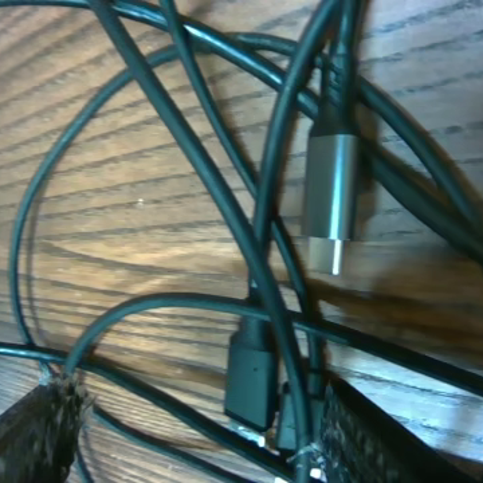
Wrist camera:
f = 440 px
Would you mind estimating how wide the silver-collared connector is?
0.4 in
what is distance of the silver-collared connector to the camera
3.6 in
Estimate the actual length of the silver-collared connector.
1.2 in
